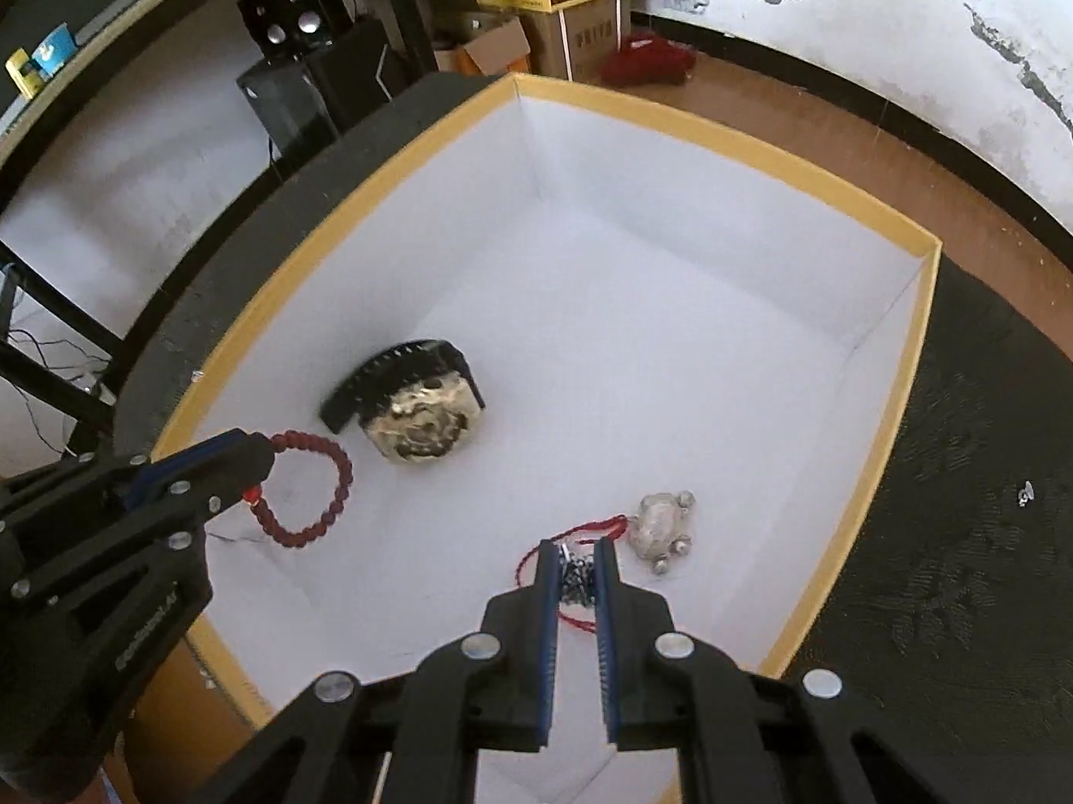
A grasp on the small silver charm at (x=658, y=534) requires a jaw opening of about 3.0 cm.
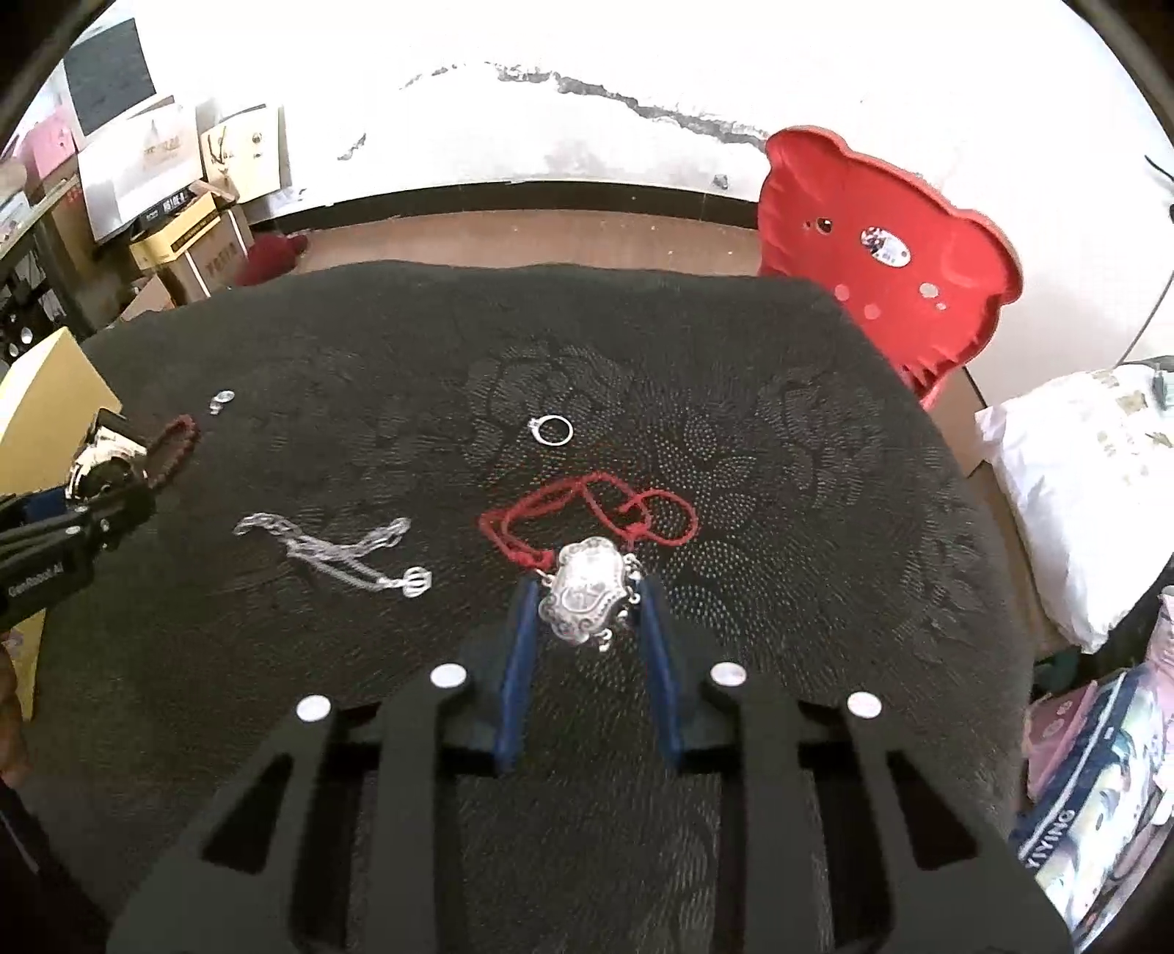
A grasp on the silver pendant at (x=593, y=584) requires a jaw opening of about 2.4 cm.
